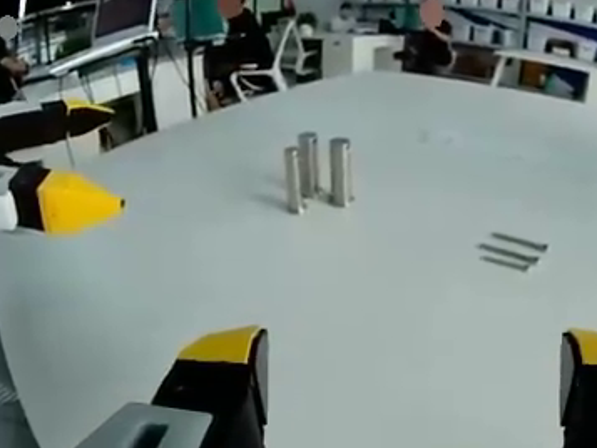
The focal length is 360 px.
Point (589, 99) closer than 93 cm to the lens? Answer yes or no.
No.

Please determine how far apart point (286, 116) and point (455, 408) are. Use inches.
22.8 in.

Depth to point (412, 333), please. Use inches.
8.0 in.

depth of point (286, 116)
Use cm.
64.1 cm.

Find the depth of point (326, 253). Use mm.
285 mm.

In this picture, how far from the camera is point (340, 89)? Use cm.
82.9 cm.

